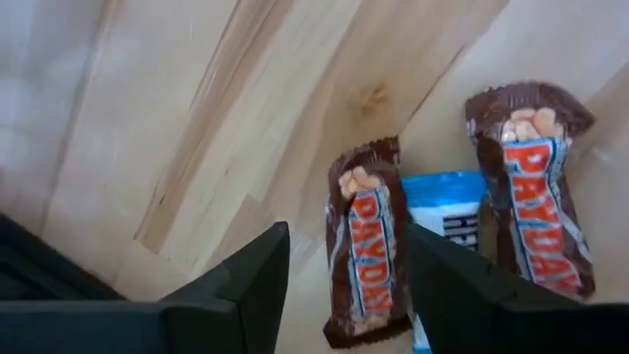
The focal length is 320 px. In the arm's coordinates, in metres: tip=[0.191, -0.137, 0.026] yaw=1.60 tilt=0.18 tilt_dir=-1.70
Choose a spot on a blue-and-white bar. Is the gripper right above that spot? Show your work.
Blue-and-white bar: at (444, 208)
Spot straight below the gripper: (350, 218)
Gap right in the picture ≈ 0.036 m
Gap up in the picture ≈ 0.004 m
Picture right, in the arm's axes = (cos(yaw), sin(yaw)) = (cos(1.60), sin(1.60)) = (-0.029, 1.000)
Picture up, in the arm's axes = (-sin(yaw), cos(yaw)) = (-1.000, -0.029)
Move = gap right × picture right + gap up × picture up = 0.036 × (-0.029, 1.000) + 0.004 × (-1.000, -0.029) = (-0.005, 0.036) m
Target = tip + move = (0.191, -0.137) + (-0.005, 0.036) = (0.186, -0.101) m
Length of the move = √((-0.005)² + 0.036²) = 0.036 m
Lined up (within 0.02 m)? 0.036 ≥ 0.02, so no
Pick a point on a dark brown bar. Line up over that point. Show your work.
Dark brown bar: at (366, 241)
Spot straight below the gripper: (350, 218)
Gap right in the picture ≈ 0.007 m
Gap up in the picture ≈ -0.008 m
Picture right, in the arm's axes = (cos(yaw), sin(yaw)) = (cos(1.60), sin(1.60)) = (-0.029, 1.000)
Picture up, in the arm's axes = (-sin(yaw), cos(yaw)) = (-1.000, -0.029)
Move = gap right × picture right + gap up × picture up = 0.007 × (-0.029, 1.000) + (-0.008) × (-1.000, -0.029) = (0.008, 0.007) m
Target = tip + move = (0.191, -0.137) + (0.008, 0.007) = (0.199, -0.130) m
Length of the move = √(0.008² + 0.007²) = 0.011 m
Lined up before the move (within 0.02 m)? 0.011 < 0.02, so yes
